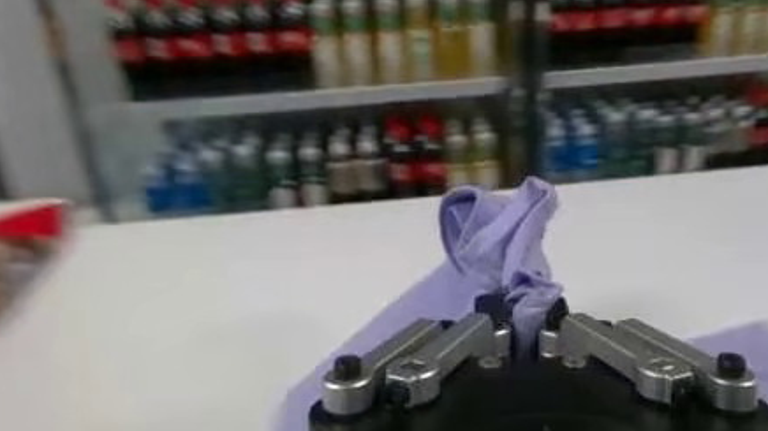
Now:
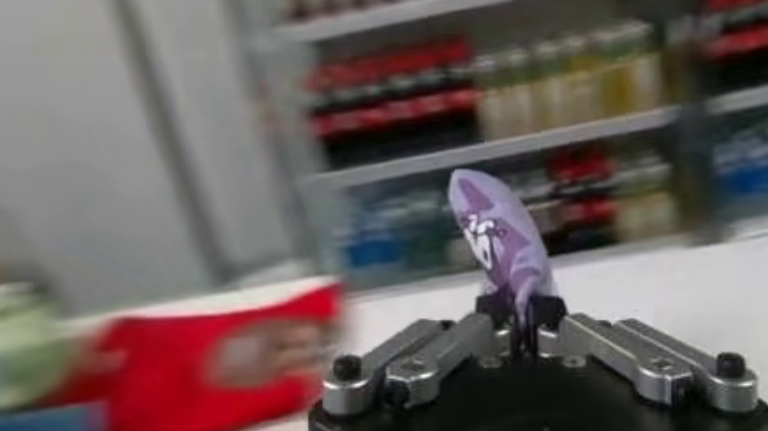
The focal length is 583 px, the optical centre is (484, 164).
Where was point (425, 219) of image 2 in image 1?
[244, 164]
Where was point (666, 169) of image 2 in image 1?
[493, 138]
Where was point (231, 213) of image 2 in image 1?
[30, 146]
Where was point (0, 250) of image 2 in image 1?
out of view
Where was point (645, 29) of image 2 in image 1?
out of view
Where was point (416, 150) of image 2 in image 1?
[237, 90]
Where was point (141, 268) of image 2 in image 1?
out of view
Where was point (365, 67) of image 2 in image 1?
out of view
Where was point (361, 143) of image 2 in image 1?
[176, 76]
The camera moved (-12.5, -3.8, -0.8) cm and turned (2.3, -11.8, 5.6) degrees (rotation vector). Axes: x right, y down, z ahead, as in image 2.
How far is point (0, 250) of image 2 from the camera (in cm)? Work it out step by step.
In image 1: out of view, so can't triangulate
Depth by eye ≈ 222.0 cm
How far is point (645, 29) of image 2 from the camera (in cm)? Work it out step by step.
In image 1: out of view, so can't triangulate
Depth by eye ≈ 136.6 cm
